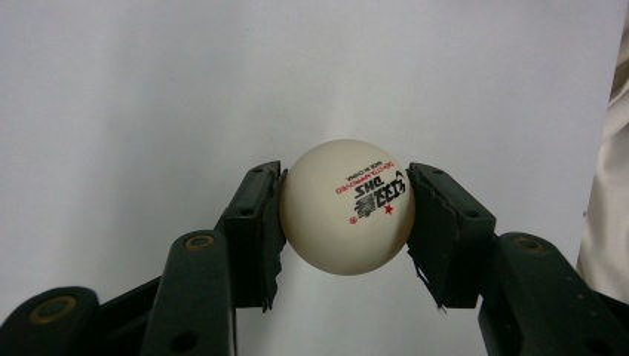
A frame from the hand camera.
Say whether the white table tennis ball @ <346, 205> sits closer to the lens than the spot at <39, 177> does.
Yes

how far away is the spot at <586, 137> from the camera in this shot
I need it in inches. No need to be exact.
Approx. 8 inches

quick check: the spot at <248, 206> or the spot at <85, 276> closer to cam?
The spot at <248, 206>

